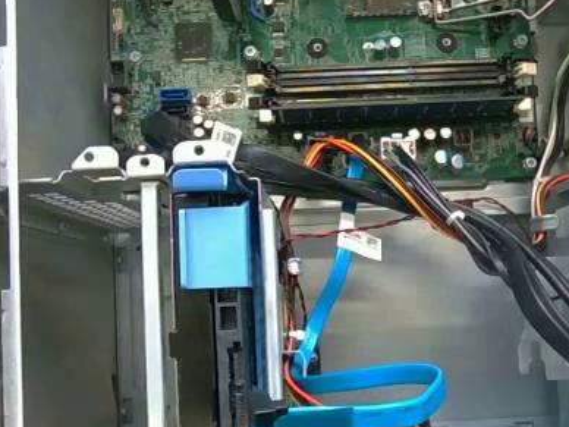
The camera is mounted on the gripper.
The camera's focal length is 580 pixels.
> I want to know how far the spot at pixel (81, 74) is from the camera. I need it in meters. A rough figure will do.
Depth: 0.30 m.
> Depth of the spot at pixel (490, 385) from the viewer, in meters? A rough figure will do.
It's roughly 0.33 m from the lens.
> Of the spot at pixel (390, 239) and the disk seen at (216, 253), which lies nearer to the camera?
Pretty sure it's the disk seen at (216, 253).
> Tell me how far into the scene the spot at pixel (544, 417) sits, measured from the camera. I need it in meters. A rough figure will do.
It's about 0.32 m away.
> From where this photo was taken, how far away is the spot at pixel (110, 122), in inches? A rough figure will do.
14 in from the camera.
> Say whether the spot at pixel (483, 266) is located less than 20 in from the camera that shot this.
Yes
